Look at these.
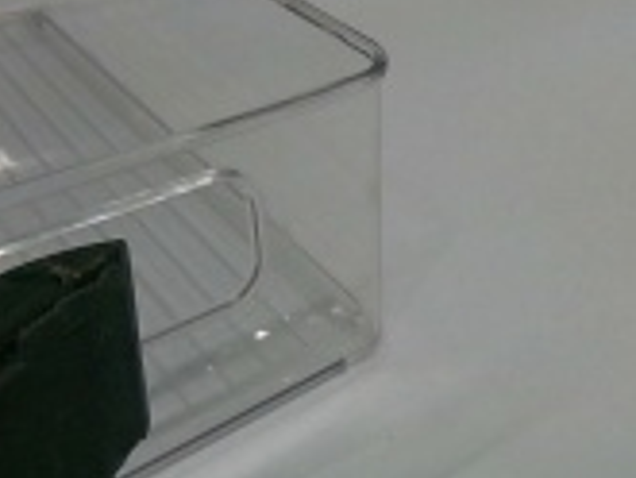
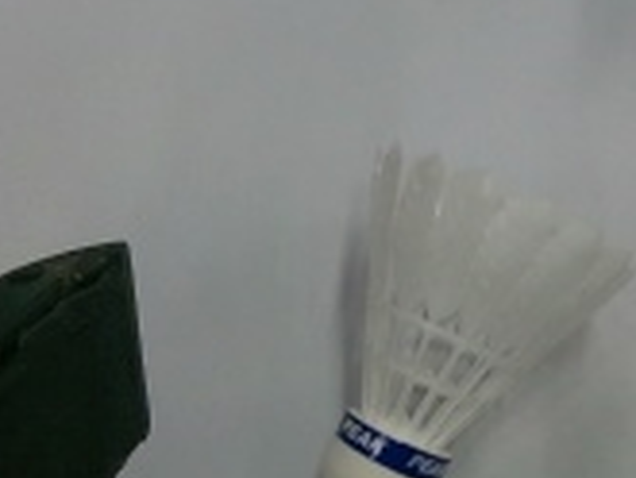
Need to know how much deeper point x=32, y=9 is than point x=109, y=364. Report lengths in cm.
20.3 cm

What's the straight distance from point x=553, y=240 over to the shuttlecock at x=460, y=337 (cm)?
2.7 cm

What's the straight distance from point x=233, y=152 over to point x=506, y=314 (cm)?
11.1 cm

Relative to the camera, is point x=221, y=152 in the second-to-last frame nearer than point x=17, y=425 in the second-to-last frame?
no

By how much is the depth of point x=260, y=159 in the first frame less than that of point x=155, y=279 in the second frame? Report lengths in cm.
7.4 cm

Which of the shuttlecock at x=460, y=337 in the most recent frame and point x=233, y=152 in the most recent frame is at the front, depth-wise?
the shuttlecock at x=460, y=337 in the most recent frame

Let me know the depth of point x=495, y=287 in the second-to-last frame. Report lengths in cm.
23.1 cm

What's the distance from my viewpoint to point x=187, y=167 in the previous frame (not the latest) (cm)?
15.3 cm

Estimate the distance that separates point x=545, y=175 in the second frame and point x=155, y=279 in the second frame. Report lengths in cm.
10.9 cm

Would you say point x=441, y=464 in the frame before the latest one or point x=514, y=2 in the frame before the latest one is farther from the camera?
point x=514, y=2 in the frame before the latest one

